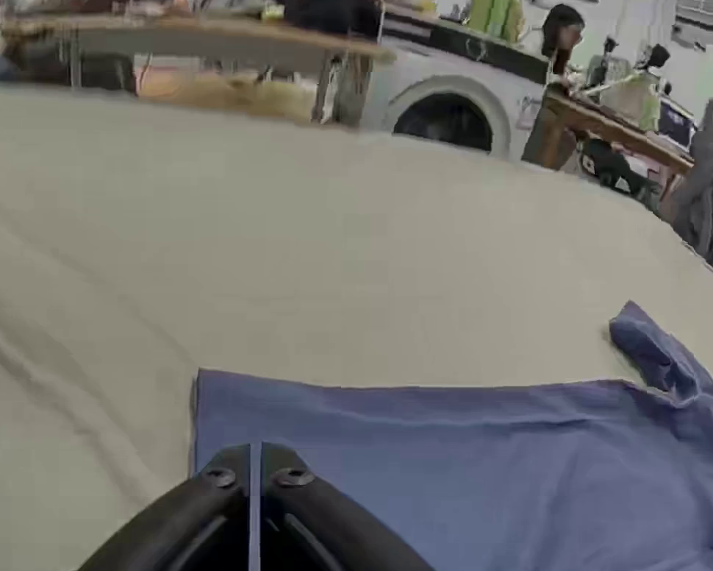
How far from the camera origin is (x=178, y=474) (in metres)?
0.20

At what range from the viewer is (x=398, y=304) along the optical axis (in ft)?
1.29

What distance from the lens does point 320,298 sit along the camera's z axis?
36.5cm

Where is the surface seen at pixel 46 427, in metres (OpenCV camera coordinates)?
(-0.175, 0.089, 0.189)

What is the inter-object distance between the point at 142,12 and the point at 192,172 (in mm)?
564

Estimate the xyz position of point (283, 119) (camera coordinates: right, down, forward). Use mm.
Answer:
(-140, -341, 807)

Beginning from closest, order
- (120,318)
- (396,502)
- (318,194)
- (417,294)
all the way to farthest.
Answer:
1. (396,502)
2. (120,318)
3. (417,294)
4. (318,194)

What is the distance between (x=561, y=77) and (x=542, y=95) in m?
0.23

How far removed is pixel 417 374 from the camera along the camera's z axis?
1.073ft

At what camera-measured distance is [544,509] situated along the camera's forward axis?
0.858 ft

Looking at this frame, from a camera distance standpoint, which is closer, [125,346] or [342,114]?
[125,346]

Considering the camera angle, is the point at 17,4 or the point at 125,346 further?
the point at 17,4

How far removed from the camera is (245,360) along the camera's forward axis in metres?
0.28

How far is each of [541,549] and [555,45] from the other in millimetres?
2249

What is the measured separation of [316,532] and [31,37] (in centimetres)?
170.2

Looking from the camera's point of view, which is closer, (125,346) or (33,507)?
(33,507)

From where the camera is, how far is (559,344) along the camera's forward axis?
1.376 ft

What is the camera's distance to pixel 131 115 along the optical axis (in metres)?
0.63

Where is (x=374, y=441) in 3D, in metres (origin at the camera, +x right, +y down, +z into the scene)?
(0.015, 0.102, 0.266)

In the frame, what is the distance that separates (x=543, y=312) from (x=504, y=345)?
0.340 ft

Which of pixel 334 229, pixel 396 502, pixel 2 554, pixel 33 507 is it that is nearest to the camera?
pixel 2 554

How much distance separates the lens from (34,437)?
0.593ft

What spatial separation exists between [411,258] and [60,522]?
0.41 metres
